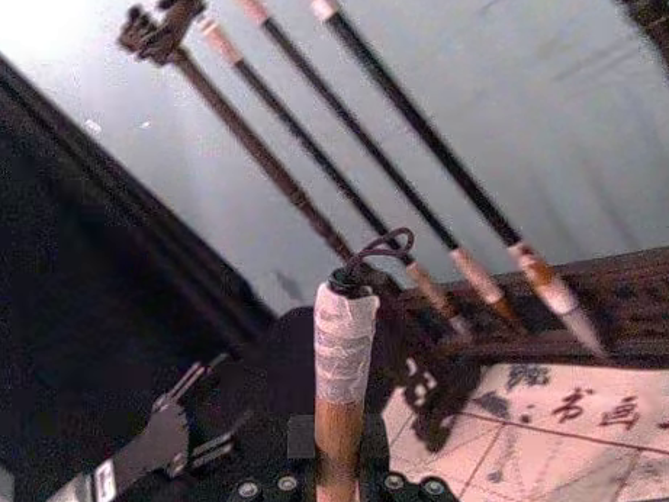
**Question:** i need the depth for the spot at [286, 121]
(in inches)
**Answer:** Around 12.5 inches.

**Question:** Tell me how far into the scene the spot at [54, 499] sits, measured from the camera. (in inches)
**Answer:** Depth: 17.5 inches.

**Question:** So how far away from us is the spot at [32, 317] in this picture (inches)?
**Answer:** About 35.9 inches.

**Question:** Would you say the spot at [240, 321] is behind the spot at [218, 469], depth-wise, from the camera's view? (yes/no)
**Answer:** Yes.

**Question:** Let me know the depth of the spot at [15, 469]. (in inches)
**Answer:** Its depth is about 34.3 inches.

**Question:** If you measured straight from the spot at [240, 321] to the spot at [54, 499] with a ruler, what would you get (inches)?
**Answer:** roughly 23.4 inches

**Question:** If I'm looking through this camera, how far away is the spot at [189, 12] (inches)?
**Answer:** 12.7 inches from the camera.

